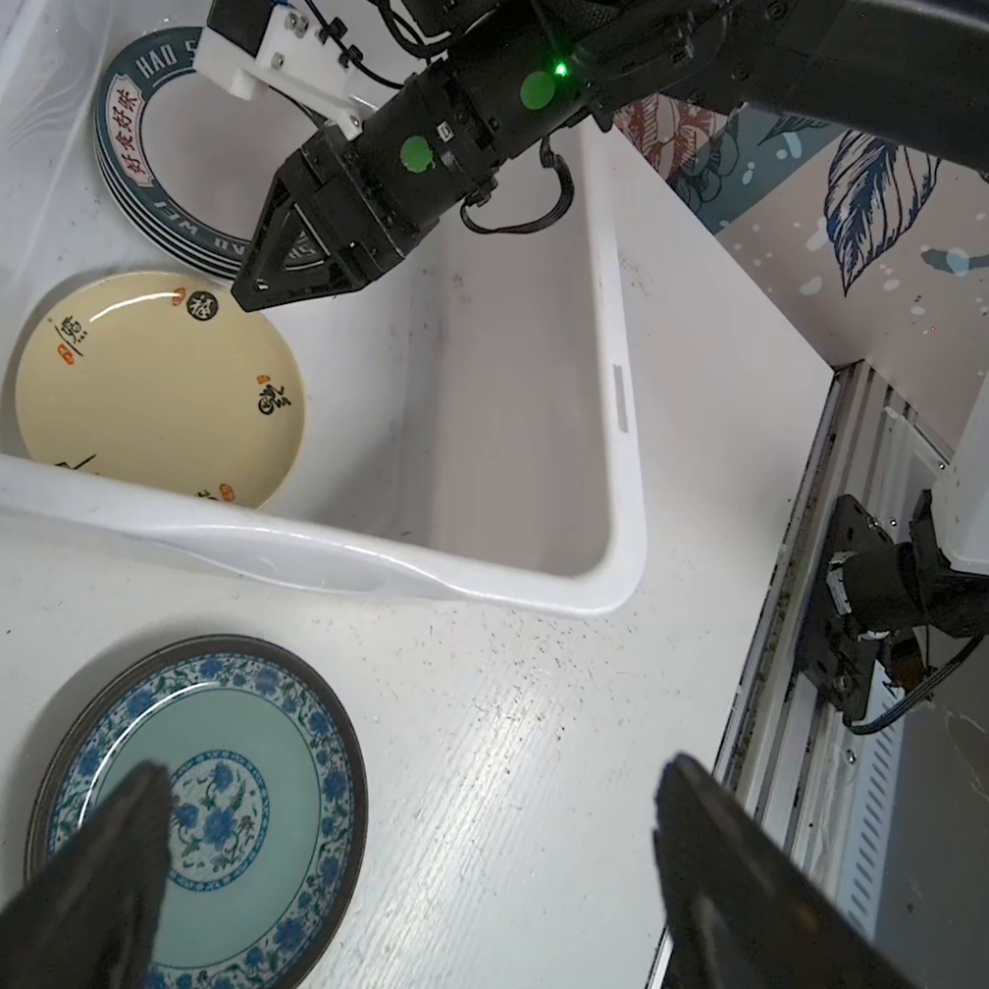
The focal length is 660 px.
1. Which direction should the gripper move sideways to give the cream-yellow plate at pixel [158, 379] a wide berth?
right
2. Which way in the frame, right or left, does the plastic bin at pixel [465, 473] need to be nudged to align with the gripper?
left
